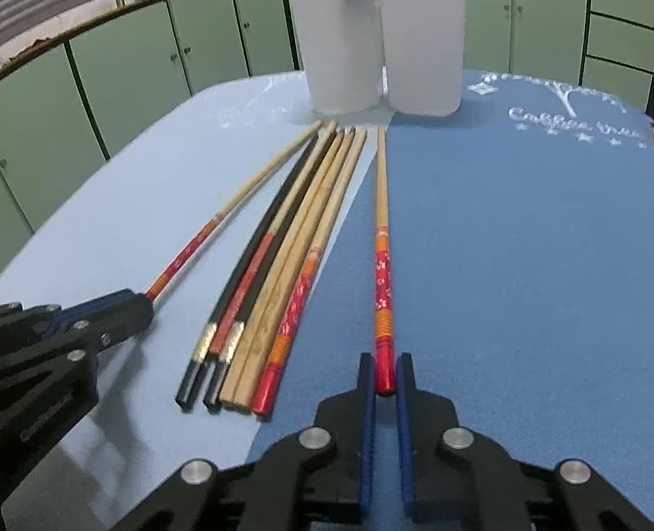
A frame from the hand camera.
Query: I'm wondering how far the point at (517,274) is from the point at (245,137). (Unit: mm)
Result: 266 mm
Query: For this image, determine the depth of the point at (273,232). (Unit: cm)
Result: 21.0 cm
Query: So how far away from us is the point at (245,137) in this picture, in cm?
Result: 33.1 cm
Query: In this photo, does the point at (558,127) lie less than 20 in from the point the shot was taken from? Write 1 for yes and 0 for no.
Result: 1
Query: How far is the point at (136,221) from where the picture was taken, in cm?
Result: 26.3 cm
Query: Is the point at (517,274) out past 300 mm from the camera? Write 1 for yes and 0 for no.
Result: 0
